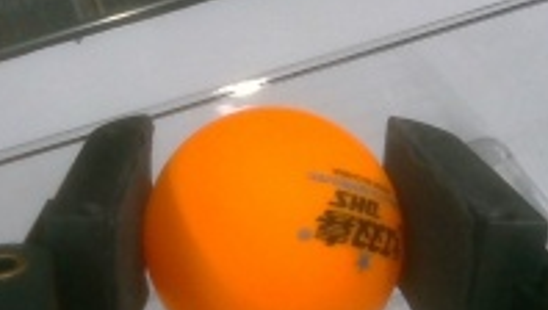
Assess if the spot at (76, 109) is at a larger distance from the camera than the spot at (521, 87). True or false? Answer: True
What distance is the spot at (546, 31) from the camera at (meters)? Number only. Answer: 0.196
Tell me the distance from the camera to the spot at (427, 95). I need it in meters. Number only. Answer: 0.205
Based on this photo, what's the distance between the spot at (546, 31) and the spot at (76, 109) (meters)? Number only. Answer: 0.178
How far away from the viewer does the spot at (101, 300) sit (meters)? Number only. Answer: 0.070
